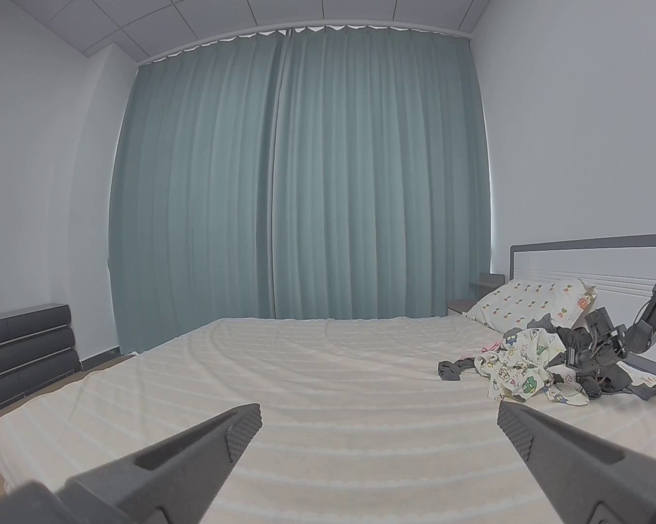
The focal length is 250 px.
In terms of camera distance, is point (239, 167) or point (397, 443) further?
point (239, 167)

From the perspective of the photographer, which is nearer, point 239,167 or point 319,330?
point 319,330

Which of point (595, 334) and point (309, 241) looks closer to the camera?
point (595, 334)

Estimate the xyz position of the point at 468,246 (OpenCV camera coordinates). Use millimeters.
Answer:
(1085, -141, 1758)

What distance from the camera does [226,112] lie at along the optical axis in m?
1.906

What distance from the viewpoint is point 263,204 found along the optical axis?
186.2 cm

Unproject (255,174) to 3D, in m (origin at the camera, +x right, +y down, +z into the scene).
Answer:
(-0.562, -0.658, 1.869)

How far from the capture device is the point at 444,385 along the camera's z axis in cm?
59.7

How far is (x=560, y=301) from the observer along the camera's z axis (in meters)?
0.747

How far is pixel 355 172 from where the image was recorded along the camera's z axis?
1.811 m

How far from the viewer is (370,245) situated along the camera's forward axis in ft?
5.898

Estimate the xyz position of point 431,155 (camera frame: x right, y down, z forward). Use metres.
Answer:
(0.772, -0.845, 1.760)

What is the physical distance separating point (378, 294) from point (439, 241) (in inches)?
24.50

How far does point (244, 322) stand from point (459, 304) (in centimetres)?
153.5

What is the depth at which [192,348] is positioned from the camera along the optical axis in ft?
3.475

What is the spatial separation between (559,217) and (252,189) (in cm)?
198.0

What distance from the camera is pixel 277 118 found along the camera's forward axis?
185.8cm

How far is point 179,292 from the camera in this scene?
1.932m

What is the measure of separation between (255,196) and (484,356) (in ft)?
5.821

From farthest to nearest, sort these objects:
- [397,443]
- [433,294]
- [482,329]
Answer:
[433,294] → [482,329] → [397,443]

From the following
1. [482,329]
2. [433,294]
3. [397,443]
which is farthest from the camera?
[433,294]

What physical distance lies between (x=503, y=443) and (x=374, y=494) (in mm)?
271

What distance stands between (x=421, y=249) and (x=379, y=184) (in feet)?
1.896
